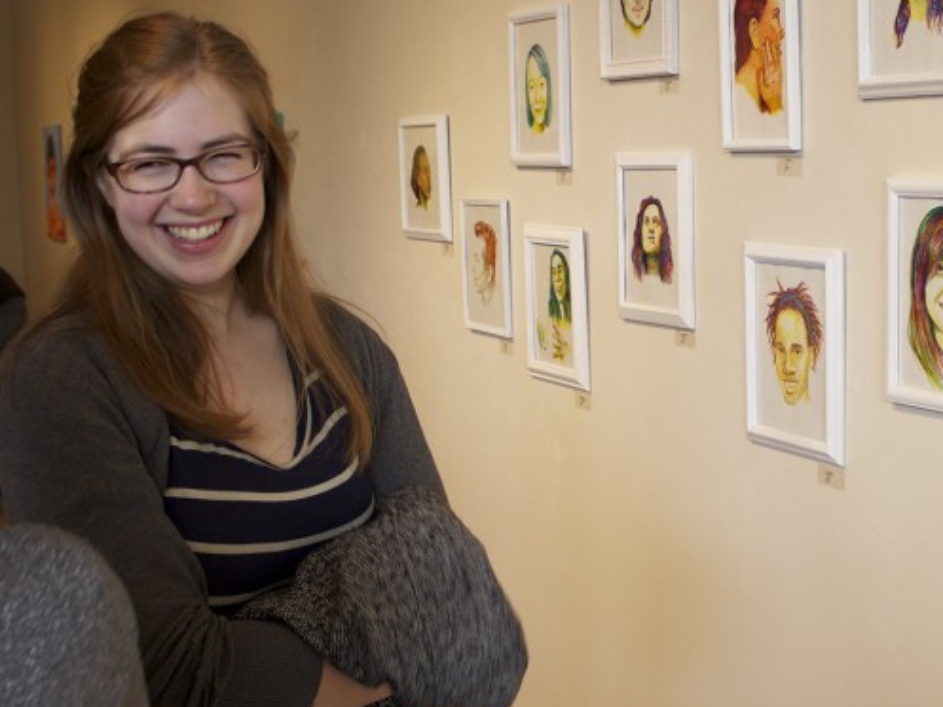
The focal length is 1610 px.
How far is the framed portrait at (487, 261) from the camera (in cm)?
449.6
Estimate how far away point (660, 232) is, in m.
3.600
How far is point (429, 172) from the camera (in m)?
4.855
